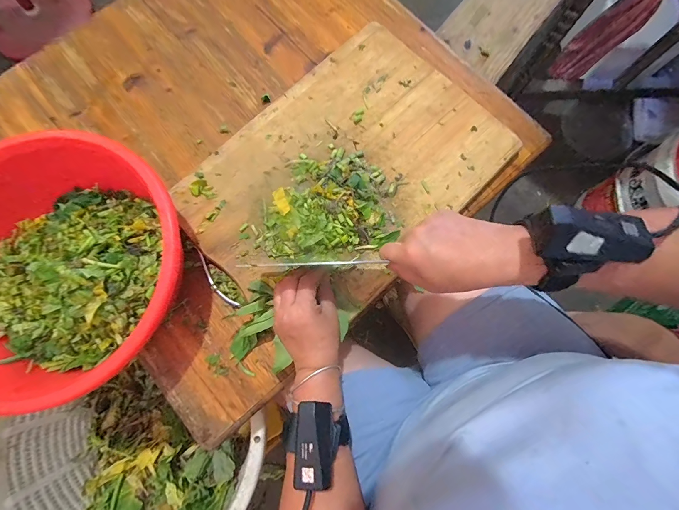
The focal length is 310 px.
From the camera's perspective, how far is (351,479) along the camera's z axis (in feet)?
1.006

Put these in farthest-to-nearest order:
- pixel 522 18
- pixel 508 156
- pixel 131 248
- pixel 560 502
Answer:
pixel 522 18
pixel 508 156
pixel 131 248
pixel 560 502

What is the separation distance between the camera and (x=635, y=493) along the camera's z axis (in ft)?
0.566

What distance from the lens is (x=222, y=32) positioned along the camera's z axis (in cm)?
51.7

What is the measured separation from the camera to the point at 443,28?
0.577 m

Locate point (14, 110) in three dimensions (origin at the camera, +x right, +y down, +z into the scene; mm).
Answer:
(-511, -226, 489)

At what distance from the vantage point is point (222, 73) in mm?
500

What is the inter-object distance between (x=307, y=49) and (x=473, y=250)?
17.71 inches

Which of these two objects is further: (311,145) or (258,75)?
(258,75)

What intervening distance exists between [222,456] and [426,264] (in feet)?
1.568

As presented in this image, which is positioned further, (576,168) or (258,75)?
(576,168)

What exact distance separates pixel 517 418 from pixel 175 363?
0.393 meters

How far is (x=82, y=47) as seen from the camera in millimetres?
513

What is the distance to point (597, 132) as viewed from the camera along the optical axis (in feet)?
2.930

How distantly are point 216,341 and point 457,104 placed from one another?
480 mm

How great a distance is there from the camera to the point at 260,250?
42.0cm

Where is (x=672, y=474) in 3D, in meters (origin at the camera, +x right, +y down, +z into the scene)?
(0.181, 0.119, 0.169)

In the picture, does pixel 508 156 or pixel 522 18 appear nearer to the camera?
pixel 508 156

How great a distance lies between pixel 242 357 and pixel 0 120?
530 millimetres

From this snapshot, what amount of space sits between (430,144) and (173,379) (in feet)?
1.561

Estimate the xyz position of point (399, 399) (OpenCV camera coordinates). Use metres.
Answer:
(0.081, 0.197, 0.425)

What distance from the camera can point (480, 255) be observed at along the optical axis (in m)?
0.260

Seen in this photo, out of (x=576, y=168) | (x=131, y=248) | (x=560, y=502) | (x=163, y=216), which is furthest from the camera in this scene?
(x=576, y=168)
